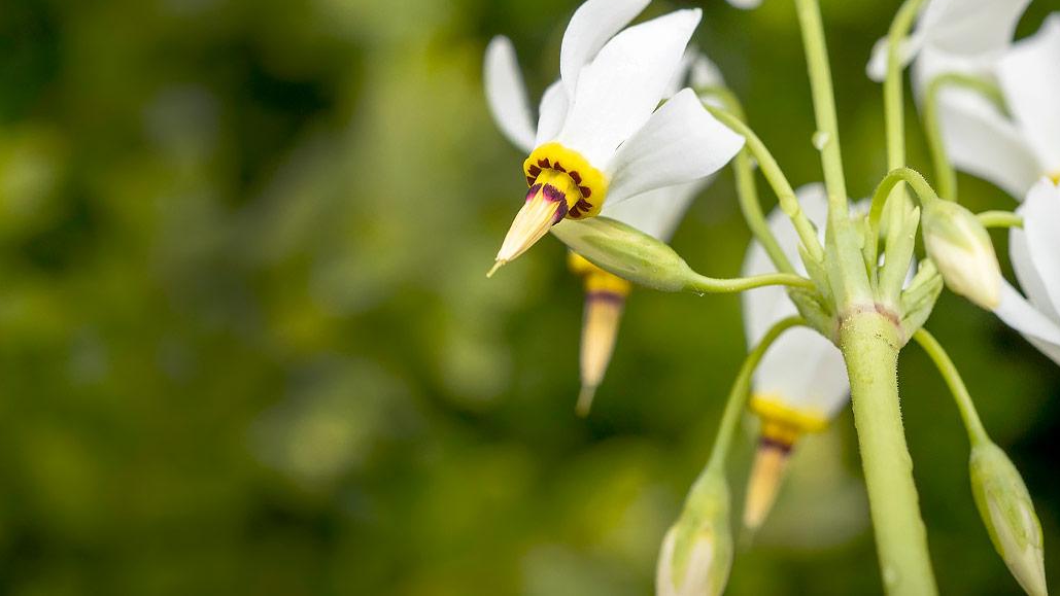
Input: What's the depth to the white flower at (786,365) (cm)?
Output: 11.5 cm.
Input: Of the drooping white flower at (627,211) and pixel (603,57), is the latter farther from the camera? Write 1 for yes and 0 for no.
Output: 0
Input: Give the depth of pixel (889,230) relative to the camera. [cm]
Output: 9.8 cm.
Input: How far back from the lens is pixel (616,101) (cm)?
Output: 9.5 cm.
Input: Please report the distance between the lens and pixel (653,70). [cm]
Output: 9.5 cm.
